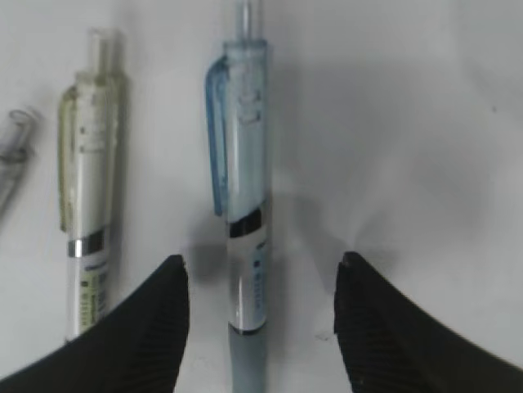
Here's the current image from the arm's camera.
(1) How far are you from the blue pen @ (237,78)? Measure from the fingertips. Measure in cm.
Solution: About 5.5 cm.
